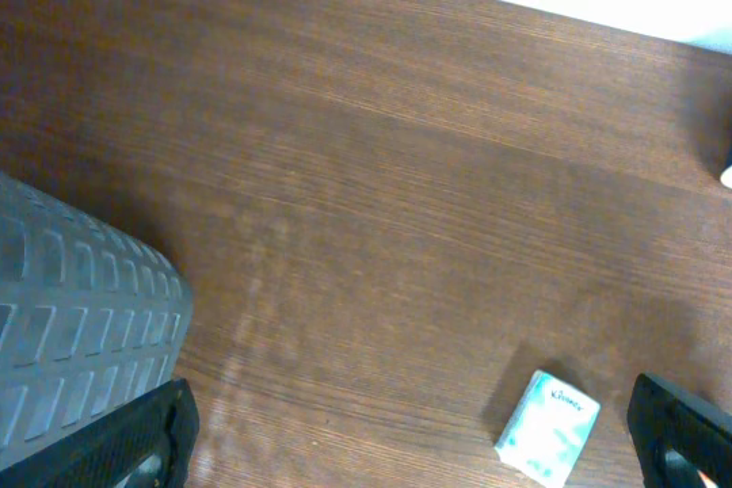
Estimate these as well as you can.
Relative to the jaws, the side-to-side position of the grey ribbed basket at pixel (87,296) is 16.8 cm to the left.
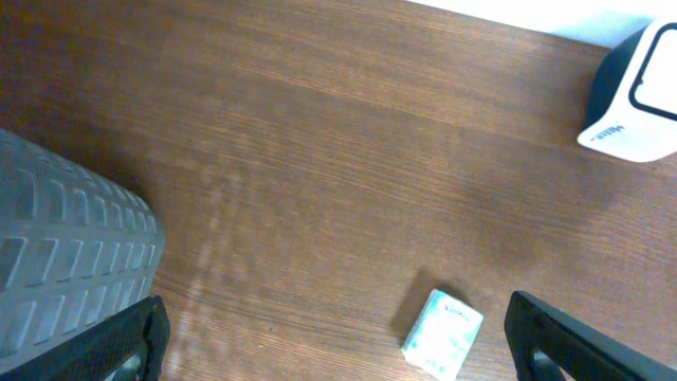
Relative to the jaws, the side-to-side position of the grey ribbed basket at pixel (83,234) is 16.9 cm to the left.
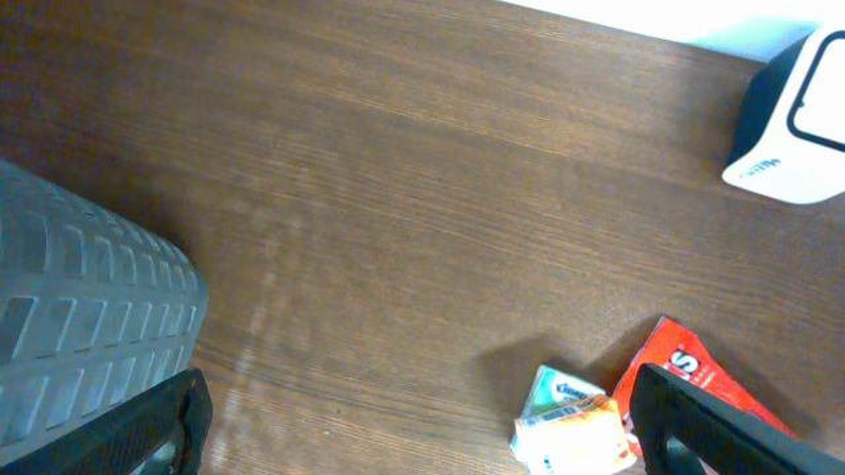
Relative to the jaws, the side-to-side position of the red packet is 21.5 cm to the right.
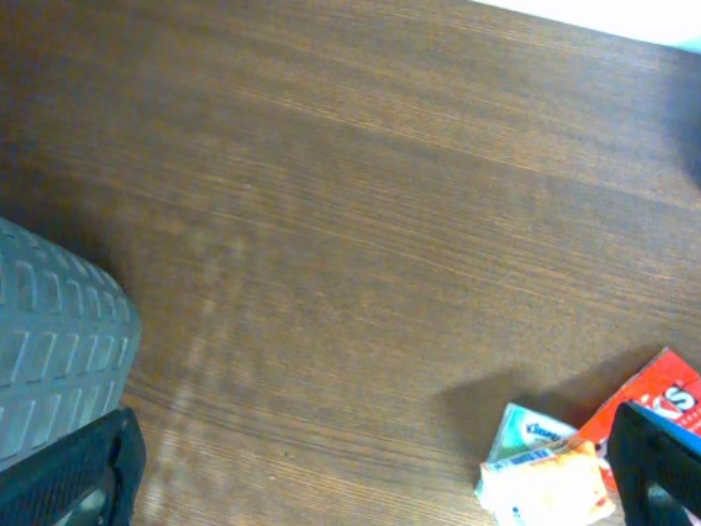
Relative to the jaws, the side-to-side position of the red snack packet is 22.0 cm to the right.
